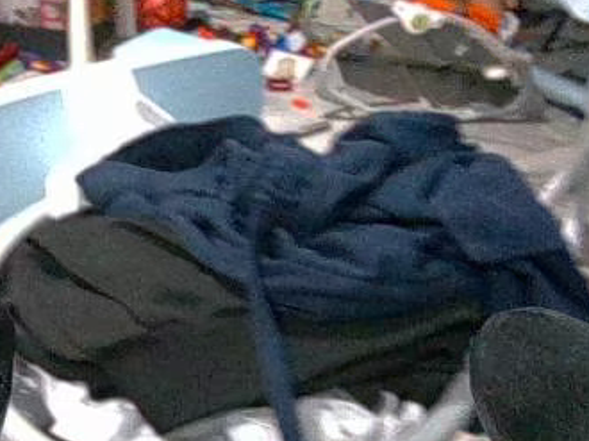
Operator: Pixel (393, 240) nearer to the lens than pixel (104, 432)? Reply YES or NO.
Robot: NO
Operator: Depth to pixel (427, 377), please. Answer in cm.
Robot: about 37.7 cm
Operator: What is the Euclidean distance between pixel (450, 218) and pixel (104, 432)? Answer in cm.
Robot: about 20.5 cm
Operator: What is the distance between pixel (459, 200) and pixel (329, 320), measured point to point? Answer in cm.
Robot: about 9.5 cm
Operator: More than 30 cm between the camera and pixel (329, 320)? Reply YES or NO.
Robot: YES
